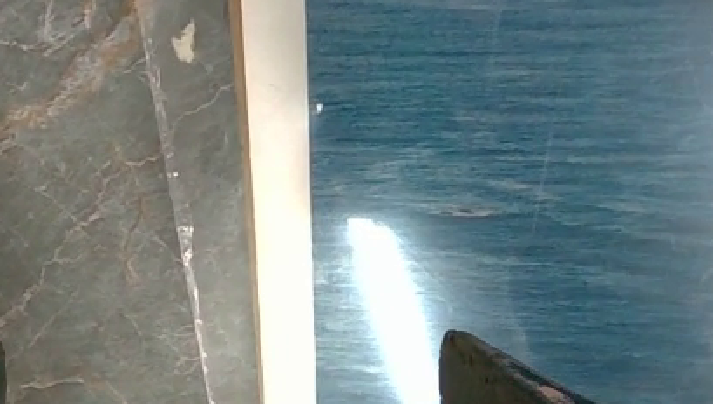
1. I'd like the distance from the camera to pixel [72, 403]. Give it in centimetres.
It's 24.5 centimetres away.
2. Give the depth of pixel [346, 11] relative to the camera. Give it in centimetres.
The depth is 19.5 centimetres.
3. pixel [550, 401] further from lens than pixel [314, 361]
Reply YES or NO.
NO.
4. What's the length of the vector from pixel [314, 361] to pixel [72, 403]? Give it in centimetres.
Straight line: 8.9 centimetres.
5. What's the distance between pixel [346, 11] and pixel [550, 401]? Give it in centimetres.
Just about 12.0 centimetres.
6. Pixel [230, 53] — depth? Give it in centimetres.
That's 20.3 centimetres.
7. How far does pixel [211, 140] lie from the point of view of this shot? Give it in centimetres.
21.1 centimetres from the camera.
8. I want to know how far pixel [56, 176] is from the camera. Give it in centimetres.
Depth: 21.9 centimetres.
